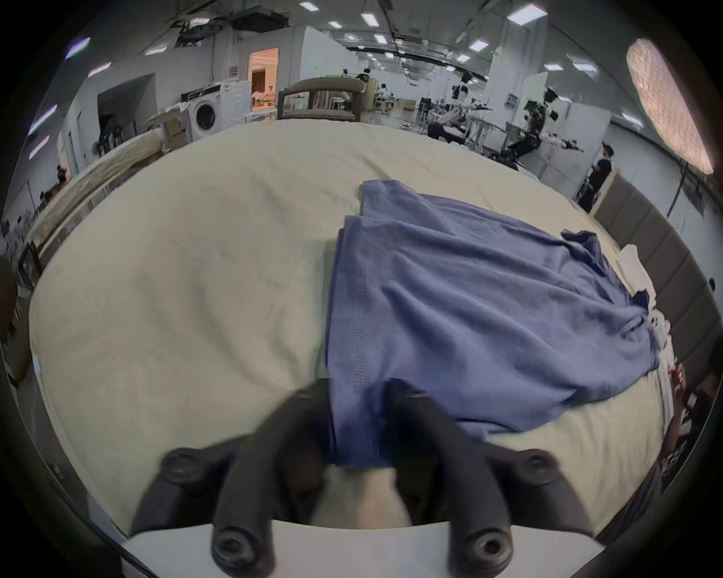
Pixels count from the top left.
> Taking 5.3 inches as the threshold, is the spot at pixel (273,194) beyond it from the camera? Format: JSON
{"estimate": true}
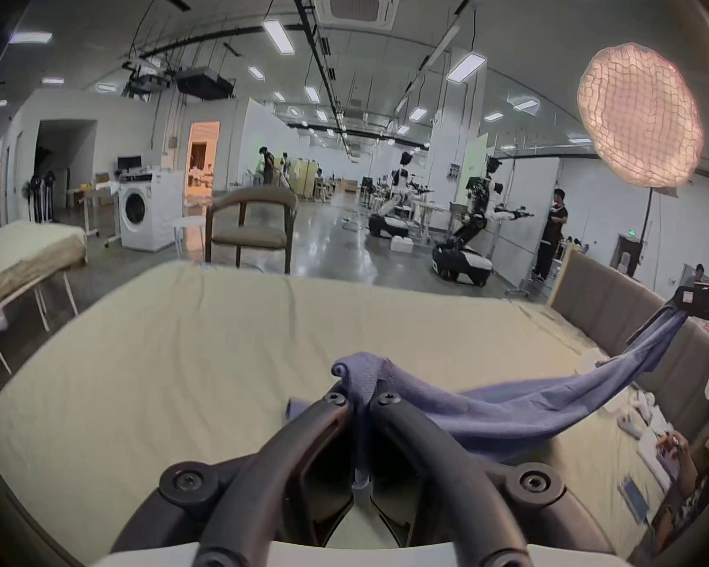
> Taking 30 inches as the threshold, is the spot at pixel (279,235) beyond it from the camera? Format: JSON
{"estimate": true}
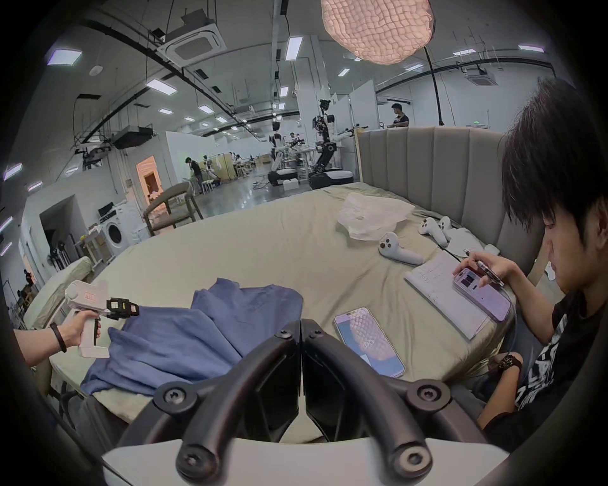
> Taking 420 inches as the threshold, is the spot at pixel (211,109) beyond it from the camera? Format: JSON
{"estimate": false}
